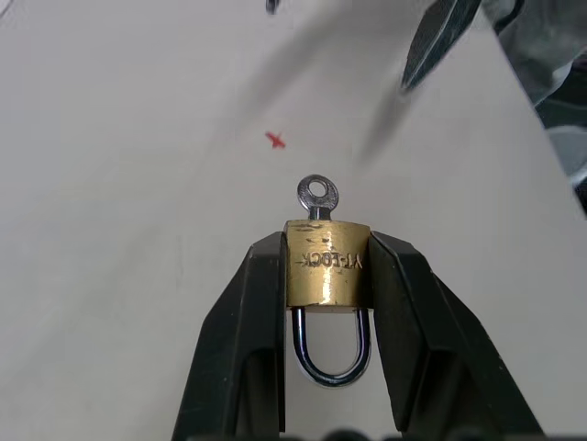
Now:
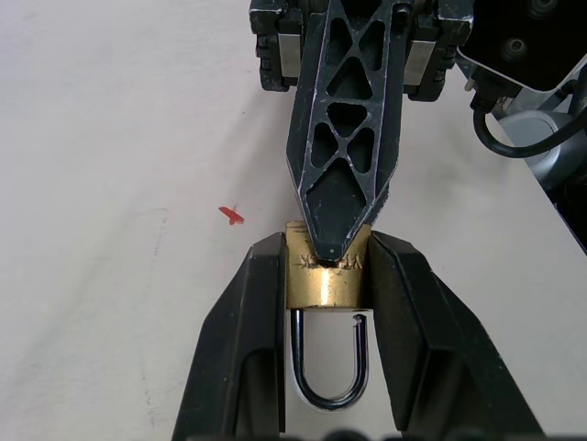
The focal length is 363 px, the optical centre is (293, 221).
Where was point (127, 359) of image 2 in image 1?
[174, 253]
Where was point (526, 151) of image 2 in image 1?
moved
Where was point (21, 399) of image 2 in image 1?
[77, 264]
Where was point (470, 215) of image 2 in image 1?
[517, 201]
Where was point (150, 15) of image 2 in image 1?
out of view
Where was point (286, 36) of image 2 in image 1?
out of view
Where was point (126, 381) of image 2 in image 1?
[170, 271]
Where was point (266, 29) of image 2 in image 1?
out of view
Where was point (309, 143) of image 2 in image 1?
moved
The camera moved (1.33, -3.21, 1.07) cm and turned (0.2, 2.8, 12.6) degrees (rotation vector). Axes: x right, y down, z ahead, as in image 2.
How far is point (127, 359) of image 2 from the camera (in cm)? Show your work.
Match in image 1: (174, 253)
Lens distortion: small
With the camera's turn undone = (174, 253) rotated by (-0.2, -2.8, -12.6) degrees = (164, 282)
Parallax in y = 282 − 359 = -77 px
Pixels from centre = 282 − 221 = 61 px
Depth = (focal length × move down − pixels from centre × move ahead) / parallax = (363 × (-3.21) − 61 × 1.07) / (-77) = (-1165.23 − 65.27) / (-77) = -1230.5 / (-77) = 16.0 cm
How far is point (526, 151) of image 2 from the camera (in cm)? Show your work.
Match in image 1: it moved, so can't triangulate
Depth ≈ 18.7 cm
